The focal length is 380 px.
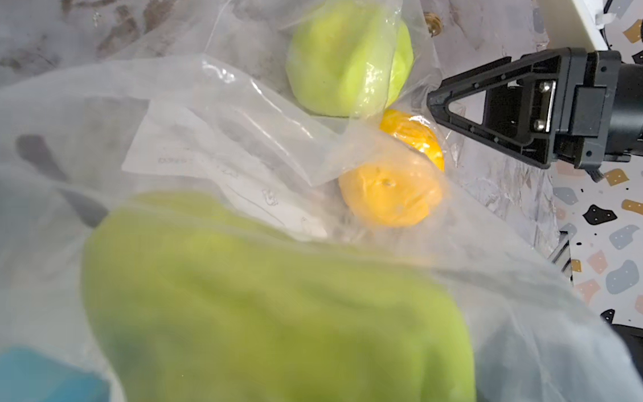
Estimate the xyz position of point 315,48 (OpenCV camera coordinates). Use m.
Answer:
(-0.004, -0.087, 0.225)

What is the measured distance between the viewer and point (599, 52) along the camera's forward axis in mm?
217

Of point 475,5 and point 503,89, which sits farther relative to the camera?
point 475,5

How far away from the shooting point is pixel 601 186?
622 millimetres

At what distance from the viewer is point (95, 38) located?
0.162 meters

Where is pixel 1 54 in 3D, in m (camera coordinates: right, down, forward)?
(-0.122, -0.052, 0.140)

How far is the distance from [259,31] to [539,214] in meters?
0.520

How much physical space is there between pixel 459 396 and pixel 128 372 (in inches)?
3.30

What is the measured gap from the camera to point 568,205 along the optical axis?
662mm

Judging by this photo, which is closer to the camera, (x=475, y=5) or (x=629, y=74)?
(x=629, y=74)

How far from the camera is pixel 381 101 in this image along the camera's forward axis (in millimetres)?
235

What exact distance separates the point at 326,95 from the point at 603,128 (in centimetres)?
16.3

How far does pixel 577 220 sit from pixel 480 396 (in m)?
0.694

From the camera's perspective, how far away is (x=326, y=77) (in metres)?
0.225

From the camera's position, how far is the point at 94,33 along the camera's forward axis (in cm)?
16.2

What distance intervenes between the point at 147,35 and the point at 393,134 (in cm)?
16.2

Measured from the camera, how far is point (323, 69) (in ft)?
0.738

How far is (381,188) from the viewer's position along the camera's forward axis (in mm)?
270

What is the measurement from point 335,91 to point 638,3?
0.583 meters

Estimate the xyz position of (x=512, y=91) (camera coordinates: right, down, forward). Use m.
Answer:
(0.125, -0.067, 0.248)
